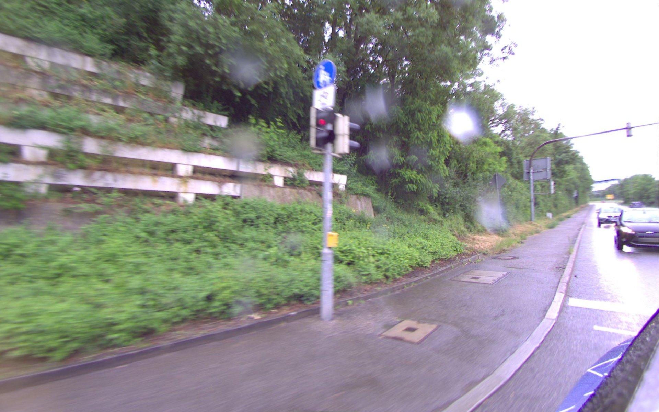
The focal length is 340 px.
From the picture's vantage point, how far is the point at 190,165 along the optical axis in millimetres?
7263

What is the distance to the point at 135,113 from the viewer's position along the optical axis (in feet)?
22.9

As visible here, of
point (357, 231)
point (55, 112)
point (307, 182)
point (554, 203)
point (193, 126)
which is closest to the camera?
point (55, 112)

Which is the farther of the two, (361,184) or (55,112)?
(361,184)

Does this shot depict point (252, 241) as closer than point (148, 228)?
No

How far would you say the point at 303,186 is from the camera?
9.24 meters

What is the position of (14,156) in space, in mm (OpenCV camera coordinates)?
(-5120, -722, 5612)

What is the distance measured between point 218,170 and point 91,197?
2553 millimetres

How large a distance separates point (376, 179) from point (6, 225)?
12.1 metres

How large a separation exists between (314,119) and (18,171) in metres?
4.77

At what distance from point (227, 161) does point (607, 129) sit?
80.8ft

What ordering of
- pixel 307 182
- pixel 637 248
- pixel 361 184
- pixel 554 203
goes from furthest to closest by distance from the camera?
pixel 554 203, pixel 637 248, pixel 361 184, pixel 307 182

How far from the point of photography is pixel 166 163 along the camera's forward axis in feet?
22.9

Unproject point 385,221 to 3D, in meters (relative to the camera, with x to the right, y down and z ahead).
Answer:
(1.84, 0.57, 10.43)

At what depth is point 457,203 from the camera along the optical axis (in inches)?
559

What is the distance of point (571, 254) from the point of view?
1020 centimetres

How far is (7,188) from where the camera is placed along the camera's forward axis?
5182 millimetres

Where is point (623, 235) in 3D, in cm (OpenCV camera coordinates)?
(1080, 114, 1232)

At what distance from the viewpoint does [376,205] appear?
11716 mm

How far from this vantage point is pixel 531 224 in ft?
71.7

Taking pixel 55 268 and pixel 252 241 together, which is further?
pixel 252 241

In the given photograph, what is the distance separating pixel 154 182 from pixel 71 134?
4.97ft

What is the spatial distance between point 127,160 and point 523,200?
2356cm
